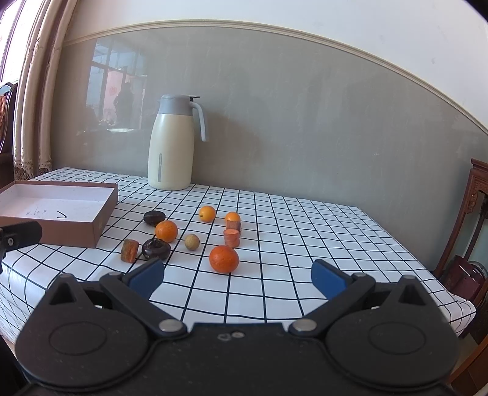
After the wrist spins the camera 180 degrees about its viewing axis, where does the cream thermos jug appear, right or left? Answer in JSON.

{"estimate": "right"}

Tapping the cream thermos jug on its left edge sends it which way, away from the centre or toward the centre of the image? Answer in JSON.

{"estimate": "toward the centre"}

If the photo is trimmed a little at a time from the top, which of the large orange at 224,259 or the cream thermos jug gets cut off first? Answer in JSON.

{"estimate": "the cream thermos jug"}

